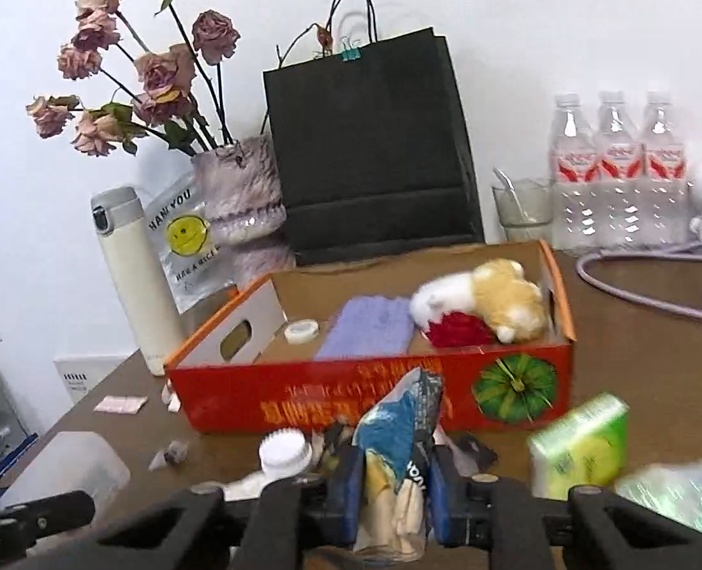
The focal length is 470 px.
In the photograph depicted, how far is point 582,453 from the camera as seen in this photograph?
225mm

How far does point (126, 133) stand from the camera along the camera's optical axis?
60.7cm

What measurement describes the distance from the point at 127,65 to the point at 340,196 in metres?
0.526

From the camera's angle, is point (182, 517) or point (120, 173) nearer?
point (182, 517)

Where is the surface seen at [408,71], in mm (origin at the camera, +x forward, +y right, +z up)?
(530, 63, 260)

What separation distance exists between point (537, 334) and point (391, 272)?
0.186 metres

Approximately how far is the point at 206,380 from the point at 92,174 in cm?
76.1

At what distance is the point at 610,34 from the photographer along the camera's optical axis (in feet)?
1.659

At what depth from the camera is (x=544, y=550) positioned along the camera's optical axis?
6.1cm

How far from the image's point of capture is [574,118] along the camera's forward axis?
552mm

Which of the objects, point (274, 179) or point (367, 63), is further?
point (274, 179)

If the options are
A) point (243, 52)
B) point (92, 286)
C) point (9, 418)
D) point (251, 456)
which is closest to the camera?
point (251, 456)

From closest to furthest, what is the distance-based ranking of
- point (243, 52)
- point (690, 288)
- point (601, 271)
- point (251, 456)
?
point (251, 456) → point (690, 288) → point (601, 271) → point (243, 52)

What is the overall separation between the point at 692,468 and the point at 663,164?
1.574 ft

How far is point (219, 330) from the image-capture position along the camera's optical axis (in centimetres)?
46.9

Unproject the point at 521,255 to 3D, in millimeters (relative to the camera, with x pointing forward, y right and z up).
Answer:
(481, 180, 34)

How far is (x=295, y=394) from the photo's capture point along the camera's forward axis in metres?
0.351

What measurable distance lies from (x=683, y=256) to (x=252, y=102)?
2.226 feet

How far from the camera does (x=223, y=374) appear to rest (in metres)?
0.361

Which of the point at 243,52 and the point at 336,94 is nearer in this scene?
the point at 336,94

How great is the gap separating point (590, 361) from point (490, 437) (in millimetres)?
129

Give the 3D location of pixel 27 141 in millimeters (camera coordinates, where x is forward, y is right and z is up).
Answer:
(938, -804, 380)

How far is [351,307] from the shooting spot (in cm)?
54.2
